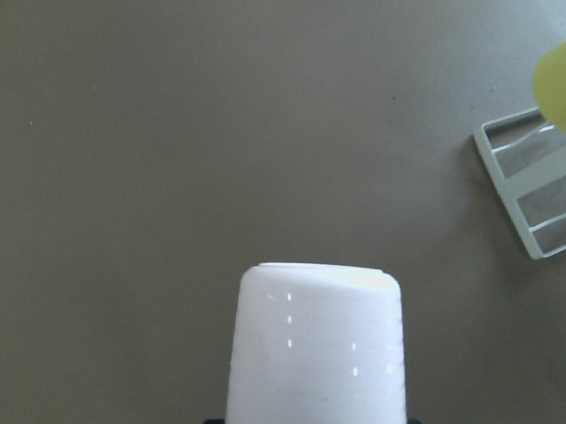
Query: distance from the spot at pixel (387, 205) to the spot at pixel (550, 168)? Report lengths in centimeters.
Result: 14.2 centimeters
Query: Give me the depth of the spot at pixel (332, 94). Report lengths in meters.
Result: 0.436 meters
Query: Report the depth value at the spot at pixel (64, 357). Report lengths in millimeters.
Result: 325 millimeters
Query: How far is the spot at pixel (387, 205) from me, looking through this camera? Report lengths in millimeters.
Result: 400 millimeters
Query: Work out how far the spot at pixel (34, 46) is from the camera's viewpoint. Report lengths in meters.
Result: 0.414 meters
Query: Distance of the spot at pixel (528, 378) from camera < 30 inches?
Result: yep
